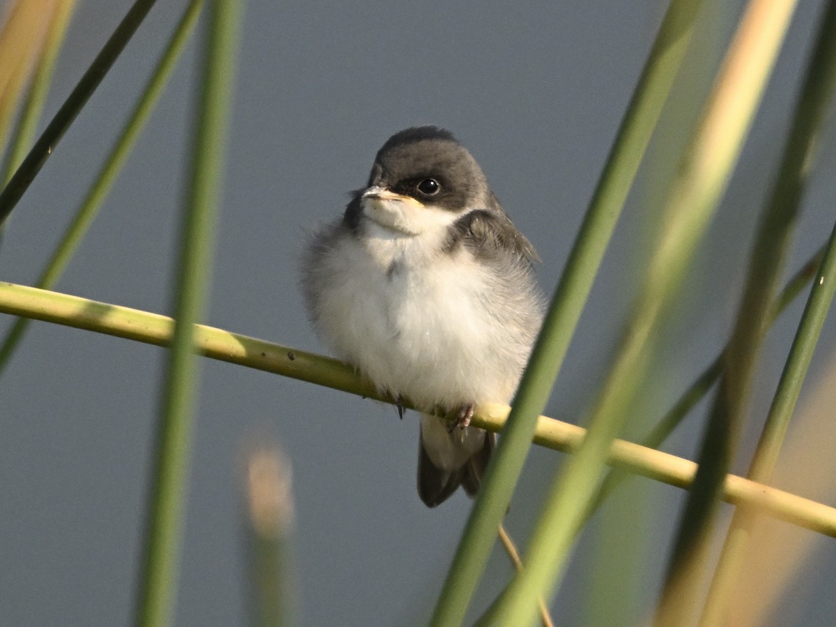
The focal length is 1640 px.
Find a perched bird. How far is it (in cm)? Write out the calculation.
Position in the image: (429, 297)
Edges: (398, 133), (469, 494)
Span in the image = sqrt((469 - 398)^2 + (494 - 133)^2) = 368 px
True span: about 10.0 cm
Distance from the camera = focal length * true span / span in the image = 1640 * 10.0 / 368 = 44.6 cm
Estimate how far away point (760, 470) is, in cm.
29.3
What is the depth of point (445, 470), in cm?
49.2
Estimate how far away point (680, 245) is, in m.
0.266
